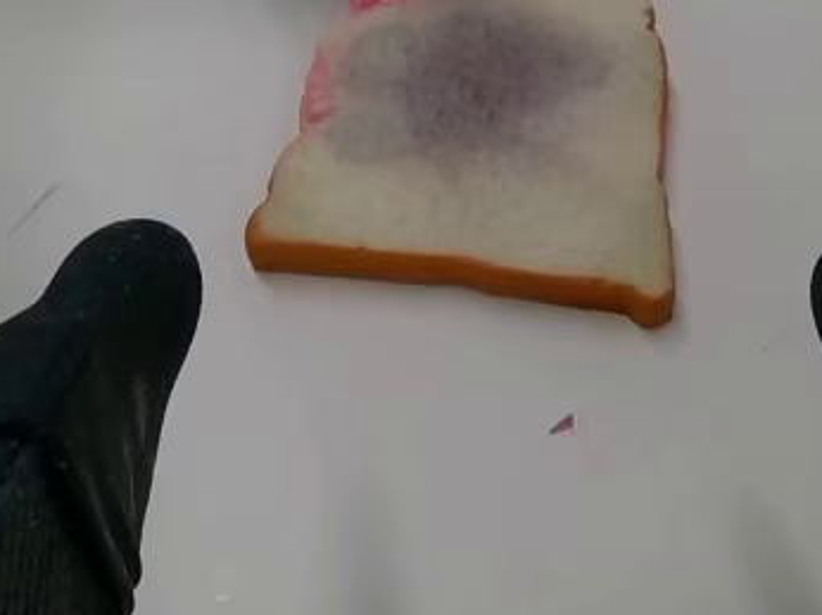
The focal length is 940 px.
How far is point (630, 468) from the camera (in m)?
0.211
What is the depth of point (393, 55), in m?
0.279
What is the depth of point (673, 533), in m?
0.202
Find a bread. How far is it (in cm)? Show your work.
Position in the image: (473, 115)
Opposite edges: (301, 93), (668, 146)
Size in pixels = √((668 − 301)² + (146 − 93)²) = 371 px
Real size ≈ 10.5 cm
Distance = focal length × real size / size in pixels = 940 × 10.5 / 371 = 26.6 cm
